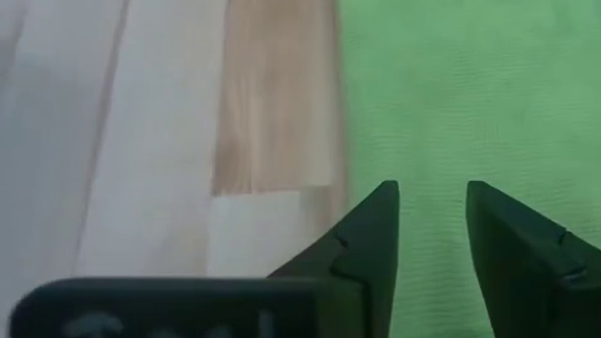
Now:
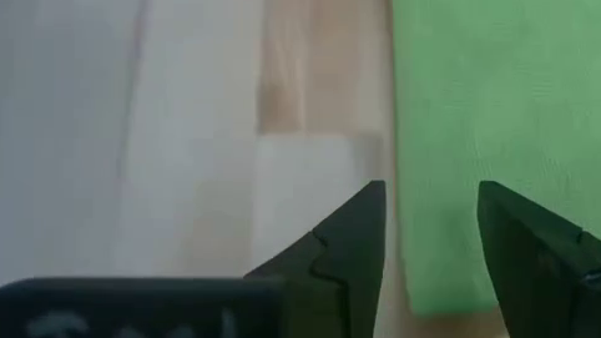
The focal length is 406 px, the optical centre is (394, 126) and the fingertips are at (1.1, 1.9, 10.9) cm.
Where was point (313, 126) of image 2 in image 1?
[266, 185]
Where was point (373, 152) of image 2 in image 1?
[323, 205]
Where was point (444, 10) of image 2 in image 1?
[392, 59]
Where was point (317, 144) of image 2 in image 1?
[269, 201]
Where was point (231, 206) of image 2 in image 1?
[185, 259]
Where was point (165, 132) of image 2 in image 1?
[124, 198]
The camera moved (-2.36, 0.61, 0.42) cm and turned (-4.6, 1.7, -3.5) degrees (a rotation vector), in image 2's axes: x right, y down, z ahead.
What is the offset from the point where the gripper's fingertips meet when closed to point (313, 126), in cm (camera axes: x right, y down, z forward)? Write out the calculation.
In image 1: (266, 185)
Lens distortion: small
With the camera's turn undone = (266, 185) rotated by (4.6, -1.7, 3.5) degrees = (251, 144)
Parallax in x = 251 - 313 = -62 px
Pixels from centre = 251 - 394 = -143 px
Depth = (focal length * move right - pixels from centre * move ahead) / parallax = (406 * (-2.36) - (-143) * 0.42) / (-62) = (-958.16 - (-60.06)) / (-62) = -898.1 / (-62) = 14.5 cm
Right of the camera = (x - centre x) * depth / focal length = (313 - 394) * 14.5 / 406 = -2.9 cm
Down from the camera = (y - centre y) * depth / focal length = (126 - 126) * 14.5 / 406 = 0.0 cm
From the fingertips = (right, down, depth) - fingertips = (-2.9, 0.0, 14.5) - (1.1, 1.9, 10.9) = (-4.0, -1.9, 3.6) cm
Between the fingers? no
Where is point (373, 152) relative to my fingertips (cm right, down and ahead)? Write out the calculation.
In image 1: (323, 205)
Lens distortion: small
With the camera's turn undone = (323, 205) rotated by (4.6, -1.7, 3.5) degrees = (308, 167)
Parallax in x = 308 - 373 = -65 px
Pixels from centre = 308 - 394 = -86 px
Depth = (focal length * move right - pixels from centre * move ahead) / parallax = (406 * (-2.36) - (-86) * 0.42) / (-65) = (-958.16 - (-36.12)) / (-65) = -922.04 / (-65) = 14.2 cm
Right of the camera = (x - centre x) * depth / focal length = (373 - 394) * 14.2 / 406 = -0.7 cm
Down from the camera = (y - centre y) * depth / focal length = (152 - 126) * 14.2 / 406 = 0.9 cm
From the fingertips = (right, down, depth) - fingertips = (-0.7, 0.9, 14.2) - (1.1, 1.9, 10.9) = (-1.8, -1.0, 3.3) cm
Between the fingers? no
